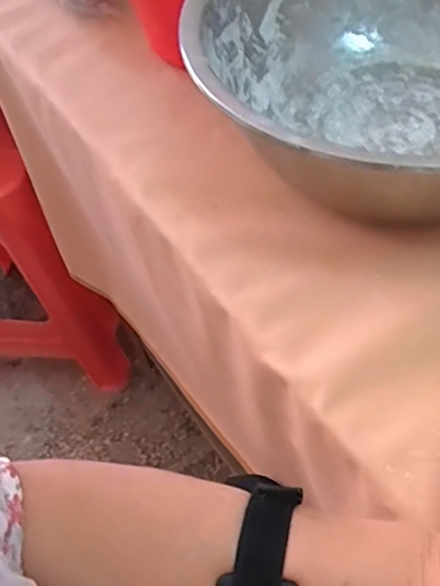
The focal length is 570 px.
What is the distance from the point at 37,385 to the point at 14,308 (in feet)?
0.81

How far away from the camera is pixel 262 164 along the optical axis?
1.666 feet

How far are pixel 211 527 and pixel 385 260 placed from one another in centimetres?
26.3

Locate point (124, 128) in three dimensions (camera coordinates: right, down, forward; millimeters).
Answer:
(-85, -148, 578)

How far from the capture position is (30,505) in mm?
236

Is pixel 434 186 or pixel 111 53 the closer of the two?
pixel 434 186

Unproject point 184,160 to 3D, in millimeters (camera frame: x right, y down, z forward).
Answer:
(-29, -112, 533)

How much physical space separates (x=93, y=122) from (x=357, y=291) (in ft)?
1.03

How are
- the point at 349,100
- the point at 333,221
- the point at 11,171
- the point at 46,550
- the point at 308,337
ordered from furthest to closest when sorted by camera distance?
the point at 11,171, the point at 349,100, the point at 333,221, the point at 308,337, the point at 46,550

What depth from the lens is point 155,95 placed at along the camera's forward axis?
2.011 feet

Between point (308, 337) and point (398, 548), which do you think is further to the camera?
point (308, 337)

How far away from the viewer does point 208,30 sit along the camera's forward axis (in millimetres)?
491

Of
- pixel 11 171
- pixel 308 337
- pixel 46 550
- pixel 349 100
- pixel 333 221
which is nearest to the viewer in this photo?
pixel 46 550

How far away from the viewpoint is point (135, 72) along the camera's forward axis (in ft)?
2.15

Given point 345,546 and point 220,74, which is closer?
point 345,546

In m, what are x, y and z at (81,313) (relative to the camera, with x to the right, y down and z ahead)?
(-0.254, 0.045, 1.111)

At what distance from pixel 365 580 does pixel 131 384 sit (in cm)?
101.4

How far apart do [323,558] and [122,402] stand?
3.285 feet

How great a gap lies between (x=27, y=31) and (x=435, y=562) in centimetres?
67.5

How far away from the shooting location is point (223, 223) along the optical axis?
1.547 feet

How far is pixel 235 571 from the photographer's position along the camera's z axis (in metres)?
0.23

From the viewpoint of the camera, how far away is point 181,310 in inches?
21.68

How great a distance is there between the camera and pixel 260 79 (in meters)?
0.56
